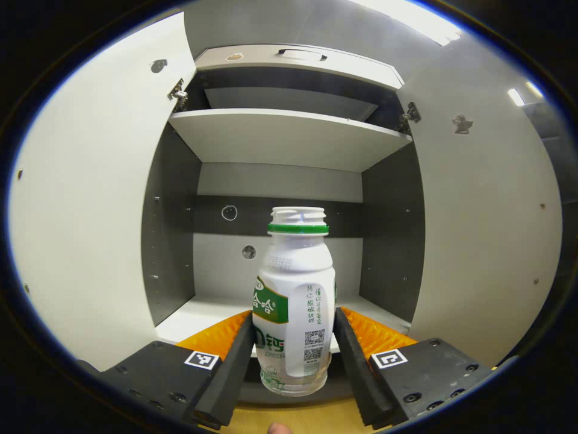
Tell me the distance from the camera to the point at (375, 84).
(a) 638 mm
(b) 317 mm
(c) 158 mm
b
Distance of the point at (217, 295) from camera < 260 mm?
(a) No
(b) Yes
a
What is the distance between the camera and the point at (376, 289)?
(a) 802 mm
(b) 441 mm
b
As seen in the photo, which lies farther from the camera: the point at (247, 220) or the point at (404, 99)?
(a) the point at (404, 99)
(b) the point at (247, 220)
b
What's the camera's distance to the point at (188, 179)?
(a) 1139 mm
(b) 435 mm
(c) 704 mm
b
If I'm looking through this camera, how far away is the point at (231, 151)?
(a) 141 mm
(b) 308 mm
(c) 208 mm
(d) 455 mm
d
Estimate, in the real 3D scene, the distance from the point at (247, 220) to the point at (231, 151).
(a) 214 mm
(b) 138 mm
a
